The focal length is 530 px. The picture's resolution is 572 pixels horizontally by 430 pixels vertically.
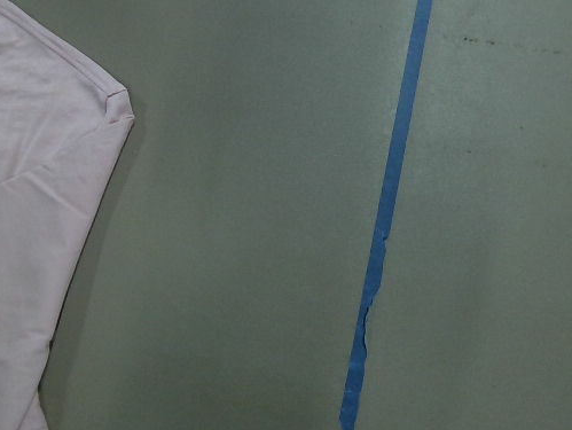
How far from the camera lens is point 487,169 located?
0.348m

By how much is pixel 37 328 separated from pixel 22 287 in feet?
0.097

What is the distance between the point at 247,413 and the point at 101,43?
0.903ft

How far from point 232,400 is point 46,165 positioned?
20.2cm

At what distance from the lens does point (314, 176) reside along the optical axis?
1.158ft

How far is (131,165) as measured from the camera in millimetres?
361

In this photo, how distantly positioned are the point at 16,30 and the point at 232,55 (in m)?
0.164

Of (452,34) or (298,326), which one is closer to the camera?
(298,326)

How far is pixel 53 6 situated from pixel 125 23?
0.193 feet

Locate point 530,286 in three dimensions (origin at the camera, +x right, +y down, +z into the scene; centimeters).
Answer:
(15.1, 4.4, 33.3)

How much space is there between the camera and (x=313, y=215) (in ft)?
1.142

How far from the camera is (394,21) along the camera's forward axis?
1.216ft

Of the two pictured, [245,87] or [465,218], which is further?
[245,87]

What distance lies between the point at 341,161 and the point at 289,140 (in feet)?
0.123

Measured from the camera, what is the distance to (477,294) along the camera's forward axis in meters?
0.334

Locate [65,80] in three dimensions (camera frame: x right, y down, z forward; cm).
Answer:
(-15.8, -9.6, 37.4)

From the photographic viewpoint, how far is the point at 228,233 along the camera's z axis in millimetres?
348

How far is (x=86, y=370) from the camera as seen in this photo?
0.337 metres

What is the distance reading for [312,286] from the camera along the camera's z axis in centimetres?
33.9

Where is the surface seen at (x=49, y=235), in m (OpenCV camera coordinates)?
(-0.159, 0.014, 0.353)

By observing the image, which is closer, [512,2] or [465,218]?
[465,218]
